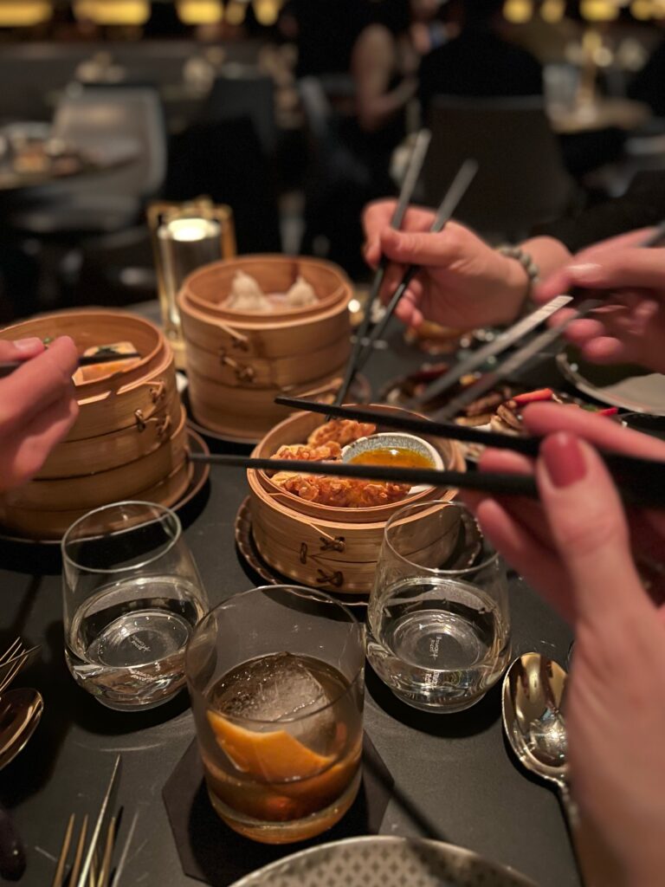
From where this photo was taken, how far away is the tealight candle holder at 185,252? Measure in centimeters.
81.5 cm.
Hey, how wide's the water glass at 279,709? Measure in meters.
0.074 m.
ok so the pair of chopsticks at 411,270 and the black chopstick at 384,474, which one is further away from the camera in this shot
The pair of chopsticks.
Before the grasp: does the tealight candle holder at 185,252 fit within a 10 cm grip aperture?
Yes.
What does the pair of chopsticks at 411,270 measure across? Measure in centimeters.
2.7 cm.
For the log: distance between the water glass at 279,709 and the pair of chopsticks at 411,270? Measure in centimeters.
33.5 cm.
